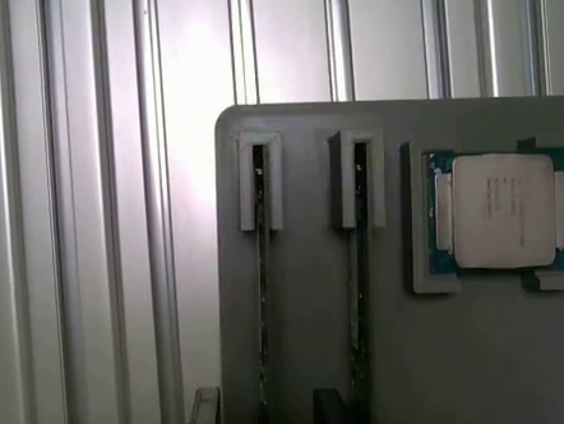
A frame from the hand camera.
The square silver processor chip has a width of 3.8 cm.
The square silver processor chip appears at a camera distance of 18.4 cm.
